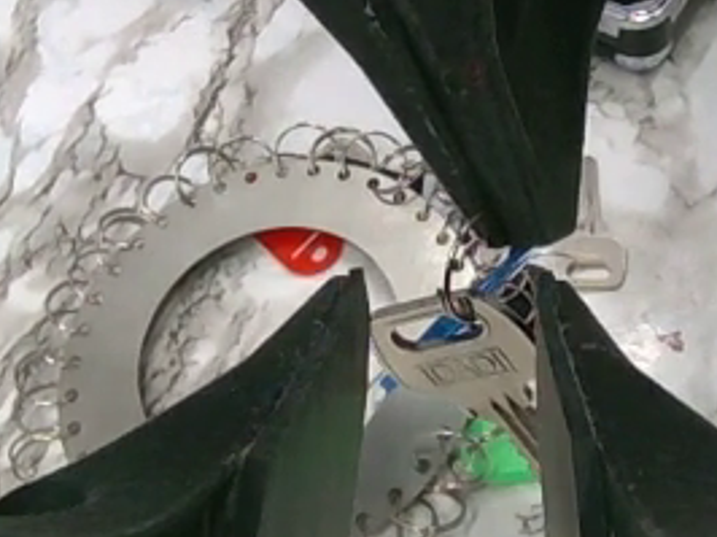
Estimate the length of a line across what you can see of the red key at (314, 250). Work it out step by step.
Real span ~ 2.6 cm
Opposite edges: (268, 250), (343, 250)
Apparent span = 343 - 268 = 75 px
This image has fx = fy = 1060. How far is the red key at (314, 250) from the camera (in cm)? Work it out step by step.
Depth = focal length * real span / apparent span = 1060 * 2.6 / 75 = 36.7 cm
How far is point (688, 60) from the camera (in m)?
0.393
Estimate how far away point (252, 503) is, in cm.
7.7
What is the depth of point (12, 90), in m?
0.424
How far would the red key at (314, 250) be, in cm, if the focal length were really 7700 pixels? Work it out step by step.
Depth = focal length * real span / apparent span = 7700 * 2.6 / 75 = 266.9 cm
